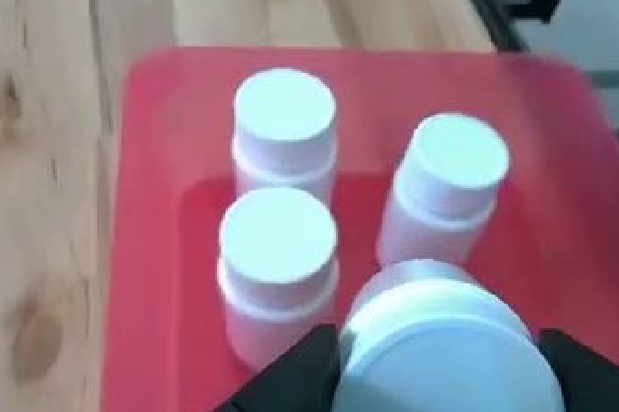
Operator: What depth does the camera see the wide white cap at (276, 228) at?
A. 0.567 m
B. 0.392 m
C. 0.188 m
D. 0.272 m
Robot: C.
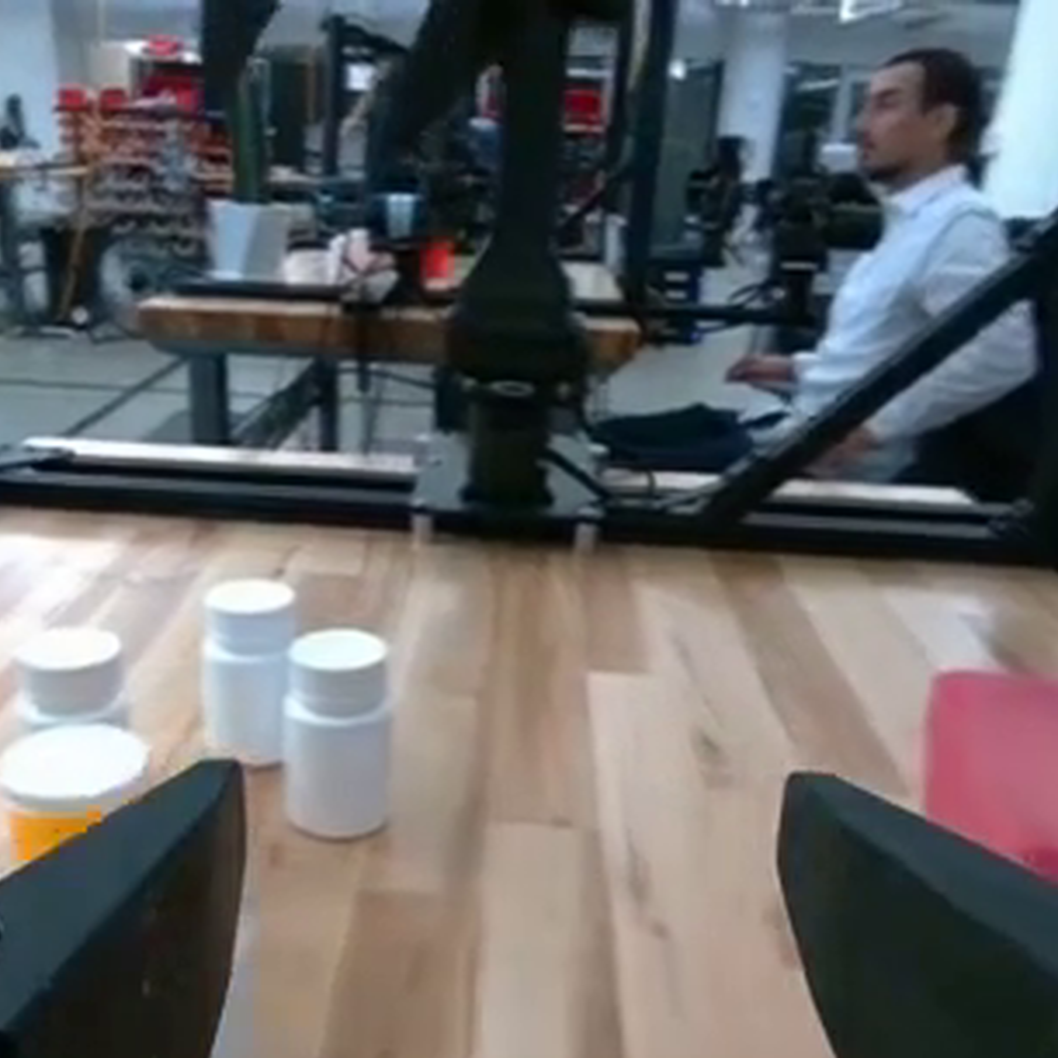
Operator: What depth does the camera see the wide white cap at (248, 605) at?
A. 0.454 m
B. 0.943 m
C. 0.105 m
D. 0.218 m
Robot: A.
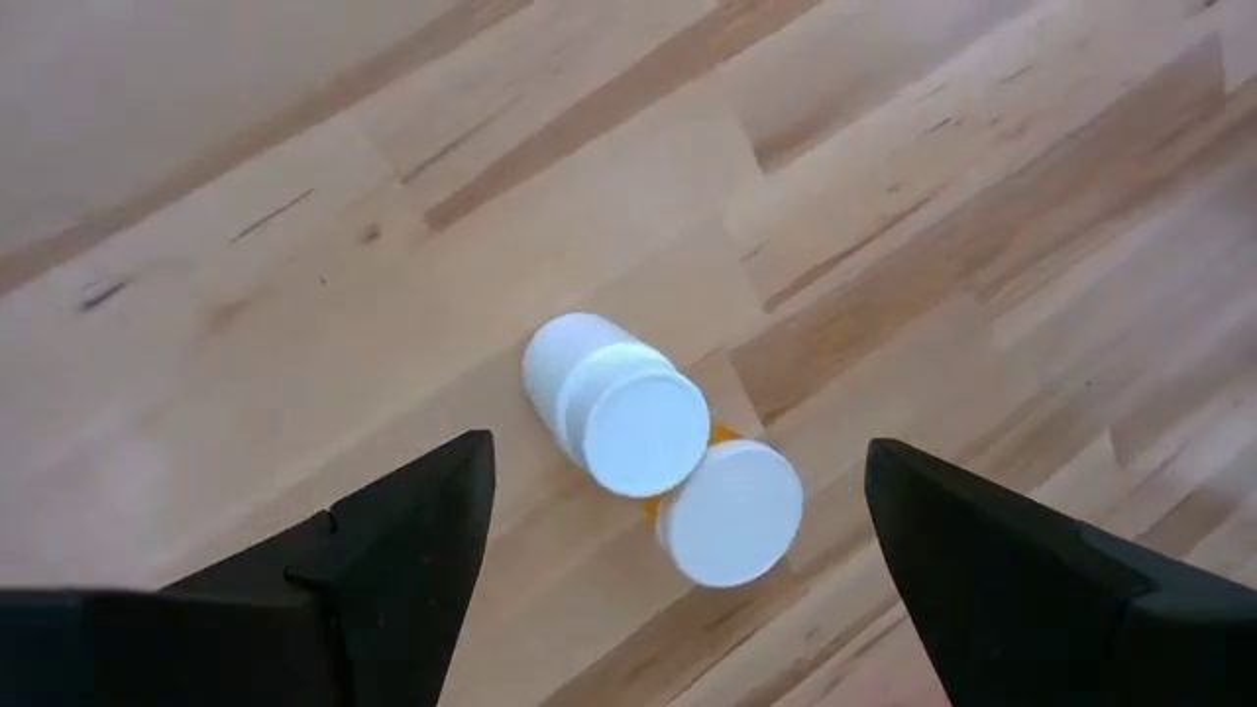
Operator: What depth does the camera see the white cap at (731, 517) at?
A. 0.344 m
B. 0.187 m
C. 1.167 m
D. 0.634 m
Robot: B.
